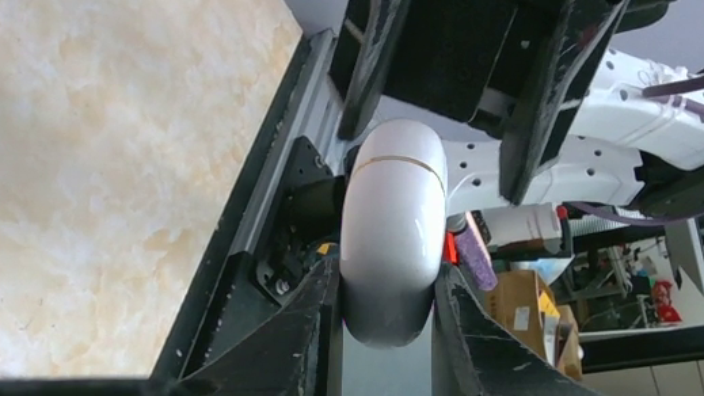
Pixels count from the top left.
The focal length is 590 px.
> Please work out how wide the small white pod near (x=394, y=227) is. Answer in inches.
about 0.9 in
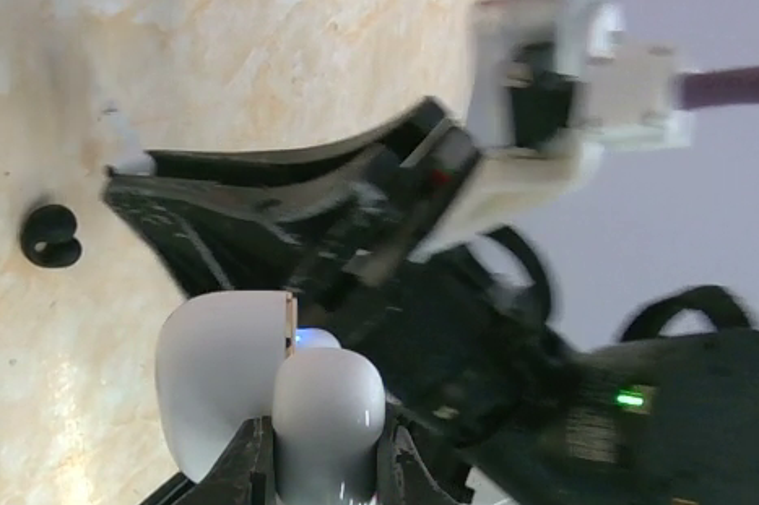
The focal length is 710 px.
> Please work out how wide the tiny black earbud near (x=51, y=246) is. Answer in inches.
about 0.8 in
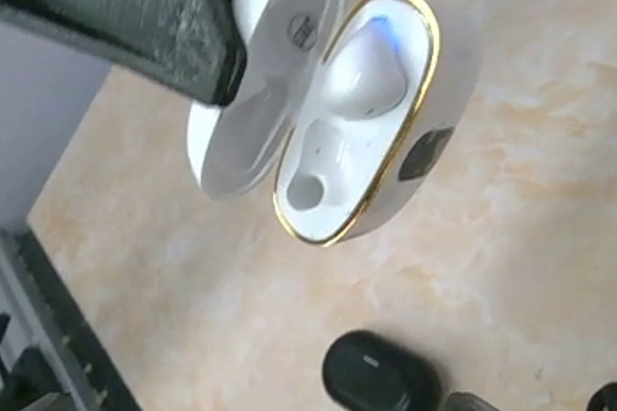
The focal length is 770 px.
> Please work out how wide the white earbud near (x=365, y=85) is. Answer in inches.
about 0.6 in
